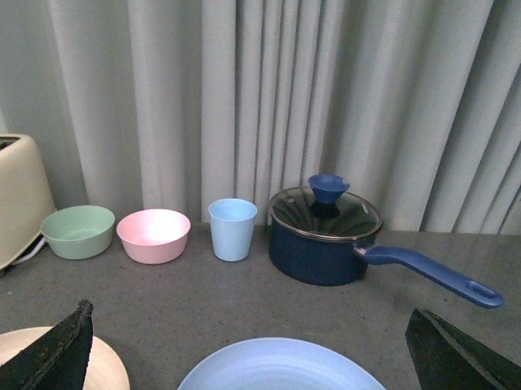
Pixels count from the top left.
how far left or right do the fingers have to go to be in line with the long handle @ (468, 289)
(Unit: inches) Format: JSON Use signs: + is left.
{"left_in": -10.5}
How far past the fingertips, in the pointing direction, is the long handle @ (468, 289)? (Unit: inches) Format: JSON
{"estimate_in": 9.9}
